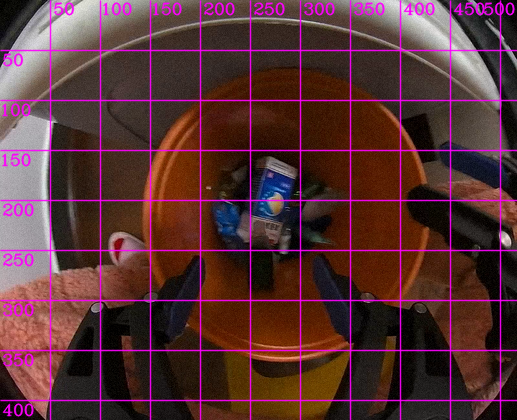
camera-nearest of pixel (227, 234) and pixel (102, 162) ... pixel (227, 234)
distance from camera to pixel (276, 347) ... 5 inches
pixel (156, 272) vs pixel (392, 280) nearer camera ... pixel (156, 272)
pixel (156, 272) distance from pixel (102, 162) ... 16 inches
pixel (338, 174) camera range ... 10 inches
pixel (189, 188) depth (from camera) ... 7 inches
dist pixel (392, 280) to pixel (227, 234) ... 9 inches
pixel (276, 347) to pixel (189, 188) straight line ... 6 inches
